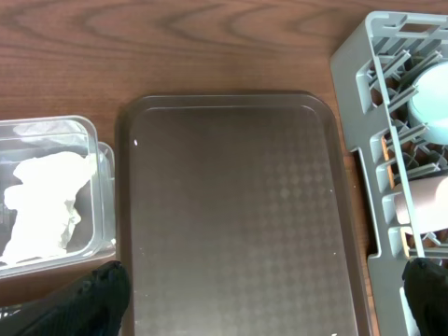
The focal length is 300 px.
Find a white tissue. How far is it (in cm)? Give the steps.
Pixel: (53, 175)
Edges: (43, 257), (52, 155)
Span in the image = √((52 - 43)² + (257 - 155)²) = 102 px
Actual span ≈ 10.7 cm
Distance = focal length · actual span / span in the image = 300 · 10.7 / 102 = 31.5 cm
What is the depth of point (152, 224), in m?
0.369
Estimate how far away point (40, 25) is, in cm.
39.9
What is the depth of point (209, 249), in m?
0.377
